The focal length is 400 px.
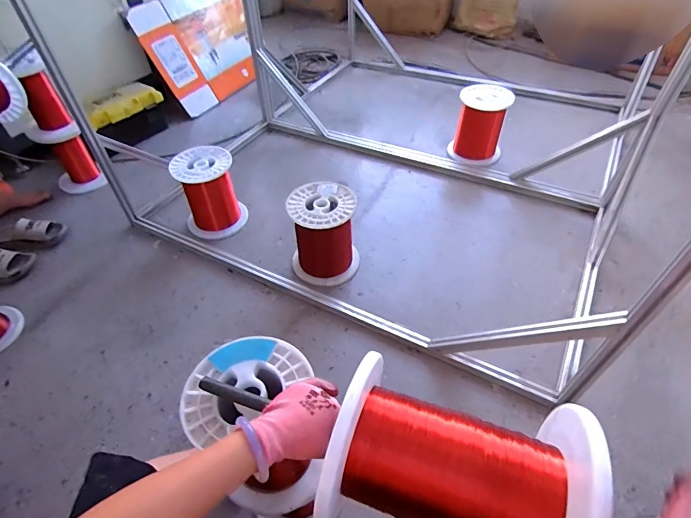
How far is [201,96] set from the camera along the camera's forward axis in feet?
6.365

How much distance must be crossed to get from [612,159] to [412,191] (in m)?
0.729

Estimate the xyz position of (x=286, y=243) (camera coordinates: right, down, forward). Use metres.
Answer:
(-0.195, -0.049, 1.316)

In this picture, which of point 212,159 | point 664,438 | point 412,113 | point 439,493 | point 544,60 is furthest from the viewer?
point 544,60

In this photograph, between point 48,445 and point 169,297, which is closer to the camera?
point 48,445

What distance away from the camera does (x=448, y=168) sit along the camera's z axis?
162.4cm

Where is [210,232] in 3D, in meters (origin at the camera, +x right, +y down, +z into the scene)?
(-0.461, -0.088, 1.349)

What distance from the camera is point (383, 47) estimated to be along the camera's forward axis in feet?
7.372

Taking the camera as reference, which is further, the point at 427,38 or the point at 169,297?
the point at 427,38

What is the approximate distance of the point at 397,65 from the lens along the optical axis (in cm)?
219.9

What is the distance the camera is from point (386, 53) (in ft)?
7.393

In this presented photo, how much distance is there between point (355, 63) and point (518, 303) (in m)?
1.756

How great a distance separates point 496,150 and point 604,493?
1.529 metres

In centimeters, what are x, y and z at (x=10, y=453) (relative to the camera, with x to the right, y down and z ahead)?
(-77.0, 44.9, 86.2)

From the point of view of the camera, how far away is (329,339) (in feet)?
3.514

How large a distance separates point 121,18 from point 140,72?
24.8 centimetres

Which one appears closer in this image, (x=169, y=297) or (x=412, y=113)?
(x=169, y=297)

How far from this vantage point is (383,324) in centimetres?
110.9

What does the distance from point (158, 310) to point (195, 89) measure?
126.6cm

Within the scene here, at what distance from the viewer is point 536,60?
7.626ft

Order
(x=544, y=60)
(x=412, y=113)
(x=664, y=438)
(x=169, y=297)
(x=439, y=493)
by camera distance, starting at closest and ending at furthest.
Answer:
(x=439, y=493), (x=664, y=438), (x=169, y=297), (x=412, y=113), (x=544, y=60)

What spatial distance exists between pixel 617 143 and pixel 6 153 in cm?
231.0

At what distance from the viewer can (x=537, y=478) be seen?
368 millimetres
